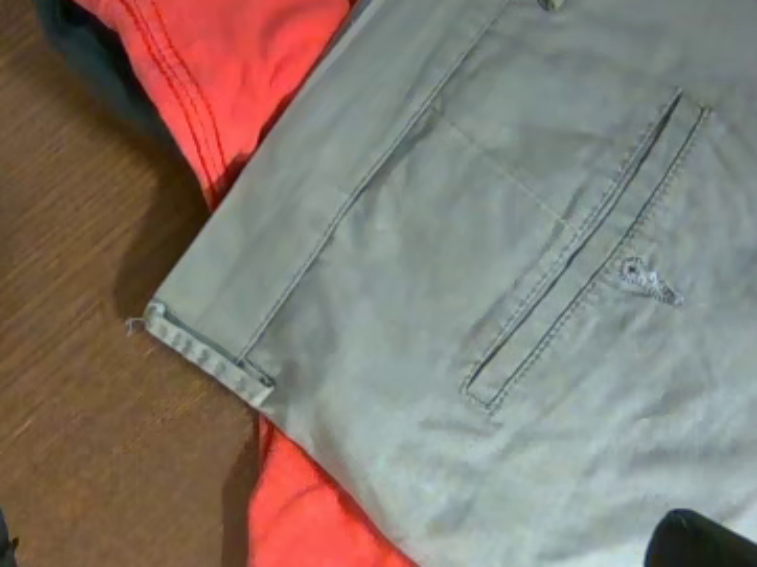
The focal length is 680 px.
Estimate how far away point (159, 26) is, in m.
0.204
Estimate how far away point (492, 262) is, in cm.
23.4
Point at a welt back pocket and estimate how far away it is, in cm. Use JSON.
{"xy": [555, 283], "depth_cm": 23.7}
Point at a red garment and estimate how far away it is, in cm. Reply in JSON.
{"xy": [220, 3], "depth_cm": 21.3}
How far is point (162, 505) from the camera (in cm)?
24.6
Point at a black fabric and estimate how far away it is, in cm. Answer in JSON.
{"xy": [90, 47], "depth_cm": 21.3}
